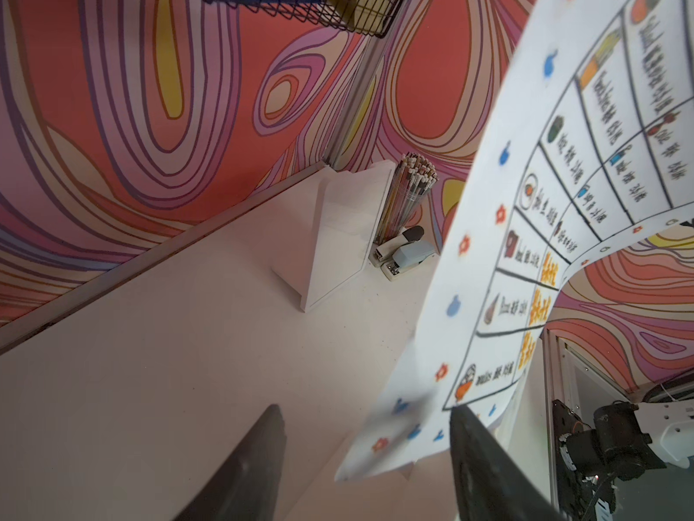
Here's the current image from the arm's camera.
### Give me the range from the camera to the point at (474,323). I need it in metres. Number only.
0.109

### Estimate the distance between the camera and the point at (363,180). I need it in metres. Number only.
0.411

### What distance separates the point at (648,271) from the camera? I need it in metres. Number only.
0.584

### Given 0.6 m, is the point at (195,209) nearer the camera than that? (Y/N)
Y

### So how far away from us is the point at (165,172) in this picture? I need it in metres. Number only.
0.413

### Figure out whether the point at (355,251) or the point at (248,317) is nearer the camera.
point at (248,317)

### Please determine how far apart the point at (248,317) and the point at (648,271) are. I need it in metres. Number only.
0.808

